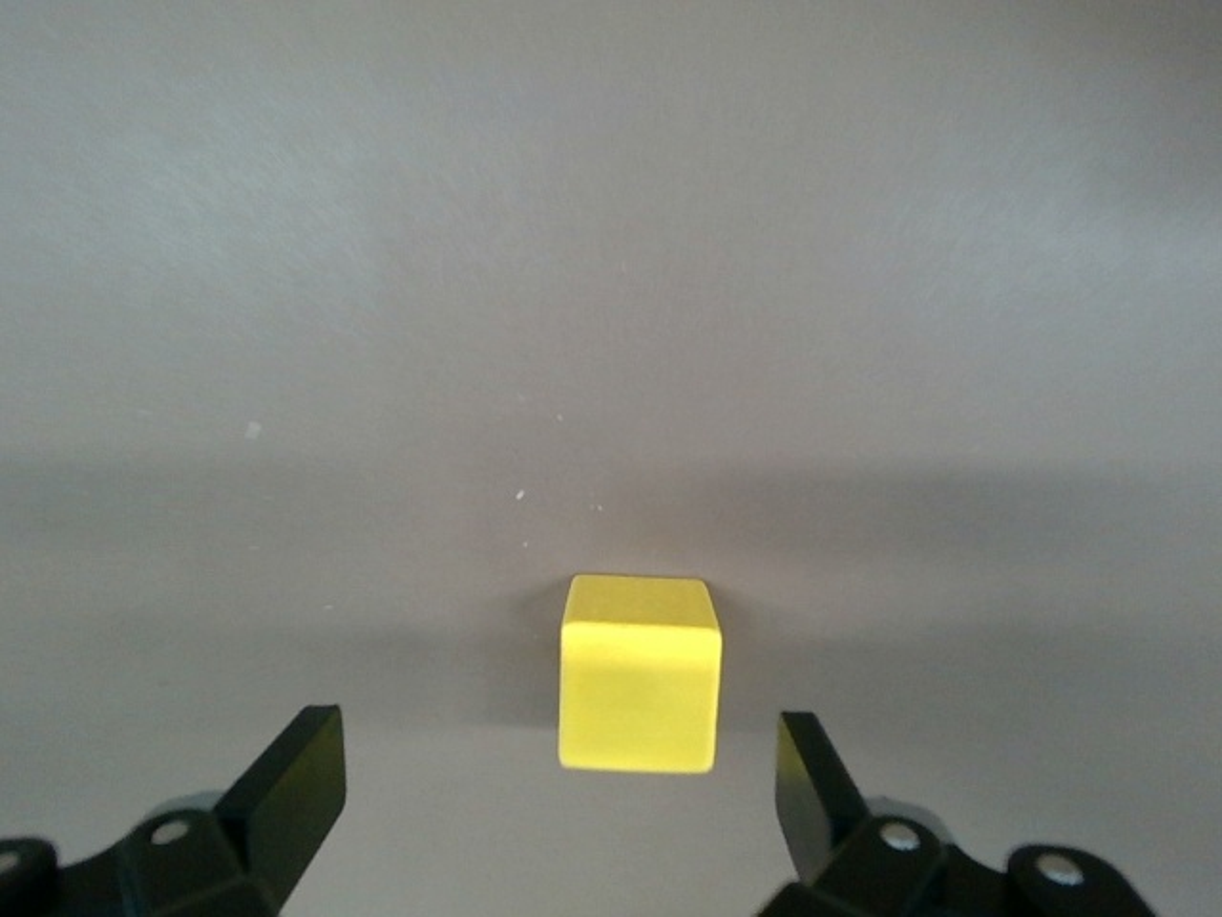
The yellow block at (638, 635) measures 5 centimetres across.
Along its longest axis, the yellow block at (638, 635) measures 7 centimetres.
